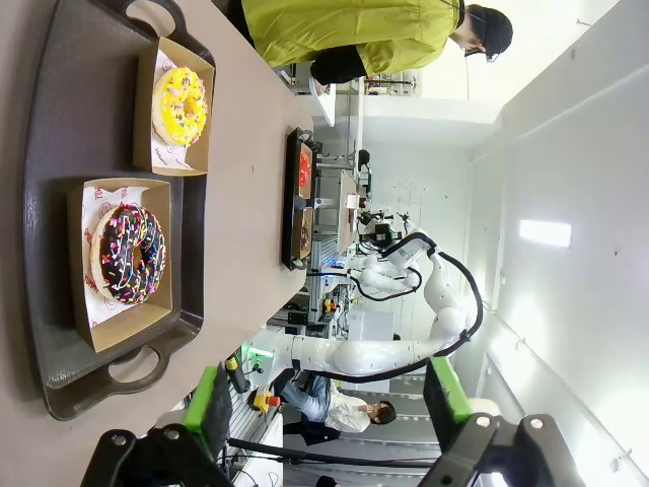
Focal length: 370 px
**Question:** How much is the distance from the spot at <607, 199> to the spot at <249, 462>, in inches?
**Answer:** around 104.4 inches

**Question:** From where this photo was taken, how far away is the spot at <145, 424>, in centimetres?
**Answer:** around 37.7 centimetres

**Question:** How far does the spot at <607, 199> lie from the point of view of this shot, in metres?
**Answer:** around 2.014 metres

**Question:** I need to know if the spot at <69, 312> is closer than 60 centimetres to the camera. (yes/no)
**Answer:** yes

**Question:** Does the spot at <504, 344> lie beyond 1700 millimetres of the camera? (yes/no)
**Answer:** yes

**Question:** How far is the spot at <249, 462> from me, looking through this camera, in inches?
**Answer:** around 41.2 inches

